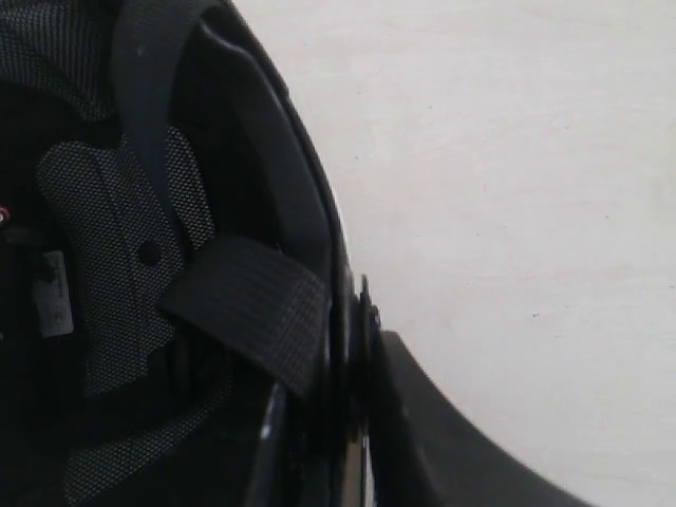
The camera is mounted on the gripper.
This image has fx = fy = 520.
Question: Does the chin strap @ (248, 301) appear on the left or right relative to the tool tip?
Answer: left

